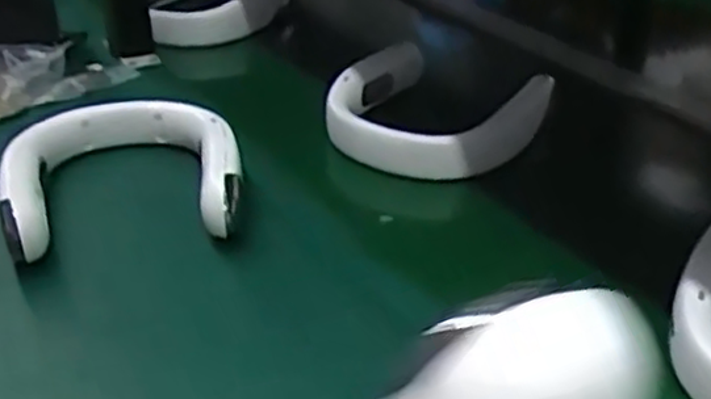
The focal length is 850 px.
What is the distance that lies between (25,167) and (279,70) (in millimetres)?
333

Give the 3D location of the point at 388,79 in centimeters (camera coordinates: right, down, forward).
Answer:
(3.4, -12.5, 88.6)

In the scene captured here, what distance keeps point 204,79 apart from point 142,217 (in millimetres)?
420

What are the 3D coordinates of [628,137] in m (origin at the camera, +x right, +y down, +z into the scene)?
(0.398, -0.091, 1.249)

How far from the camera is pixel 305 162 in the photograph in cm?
85.8

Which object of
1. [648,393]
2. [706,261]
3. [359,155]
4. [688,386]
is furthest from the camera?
[359,155]

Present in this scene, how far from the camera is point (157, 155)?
2.545 ft

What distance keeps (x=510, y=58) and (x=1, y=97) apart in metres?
0.61

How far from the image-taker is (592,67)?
1118 mm

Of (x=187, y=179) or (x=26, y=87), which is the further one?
(x=26, y=87)

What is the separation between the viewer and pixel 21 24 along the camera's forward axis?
0.87 metres

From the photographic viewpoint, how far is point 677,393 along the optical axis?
1.825 ft

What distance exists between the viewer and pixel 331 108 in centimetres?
79.7

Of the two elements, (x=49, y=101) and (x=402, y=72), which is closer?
(x=49, y=101)

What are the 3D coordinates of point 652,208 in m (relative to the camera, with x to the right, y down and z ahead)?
(0.485, 0.014, 1.401)

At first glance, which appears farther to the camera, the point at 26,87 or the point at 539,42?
the point at 539,42

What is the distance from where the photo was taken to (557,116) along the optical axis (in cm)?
118.6

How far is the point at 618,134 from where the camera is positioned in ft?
4.08

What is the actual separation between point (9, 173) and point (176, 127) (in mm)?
155

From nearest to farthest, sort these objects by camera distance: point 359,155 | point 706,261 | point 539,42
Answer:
point 706,261, point 359,155, point 539,42

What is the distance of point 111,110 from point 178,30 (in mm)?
321

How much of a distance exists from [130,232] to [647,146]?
87.5 cm

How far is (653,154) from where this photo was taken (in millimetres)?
1309
